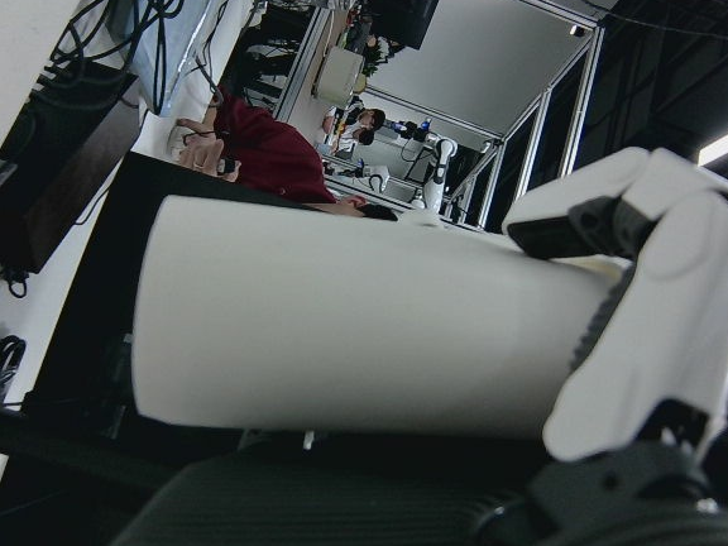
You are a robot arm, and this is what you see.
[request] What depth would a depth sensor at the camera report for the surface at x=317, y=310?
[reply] around 0.104 meters
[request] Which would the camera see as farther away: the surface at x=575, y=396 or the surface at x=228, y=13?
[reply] the surface at x=228, y=13
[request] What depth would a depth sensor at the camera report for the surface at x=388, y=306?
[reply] around 0.106 meters
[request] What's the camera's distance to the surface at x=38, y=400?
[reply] around 0.555 meters
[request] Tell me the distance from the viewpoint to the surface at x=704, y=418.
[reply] around 0.087 meters
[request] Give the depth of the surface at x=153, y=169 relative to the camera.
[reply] around 0.590 meters
